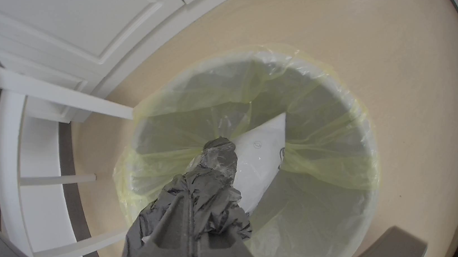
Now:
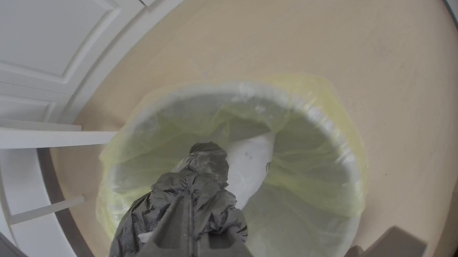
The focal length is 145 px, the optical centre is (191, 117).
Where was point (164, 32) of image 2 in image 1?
[199, 30]
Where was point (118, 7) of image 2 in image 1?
[160, 1]
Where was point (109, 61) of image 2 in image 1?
[144, 51]
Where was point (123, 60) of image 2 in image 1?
[157, 52]
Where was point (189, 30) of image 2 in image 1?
[223, 31]
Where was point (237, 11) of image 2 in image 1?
[271, 17]
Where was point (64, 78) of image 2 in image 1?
[100, 59]
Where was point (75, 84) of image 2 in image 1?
[109, 67]
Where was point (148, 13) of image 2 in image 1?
[186, 11]
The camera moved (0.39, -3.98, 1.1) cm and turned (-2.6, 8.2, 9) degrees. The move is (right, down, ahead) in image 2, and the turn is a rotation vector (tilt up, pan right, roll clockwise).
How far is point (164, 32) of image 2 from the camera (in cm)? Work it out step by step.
Same point in image 1: (199, 30)
Lens distortion: too large to triangulate
Depth by eye ≈ 41.5 cm
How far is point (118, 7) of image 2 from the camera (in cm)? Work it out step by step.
Same point in image 1: (160, 1)
Lens distortion: too large to triangulate
Depth by eye ≈ 30.1 cm
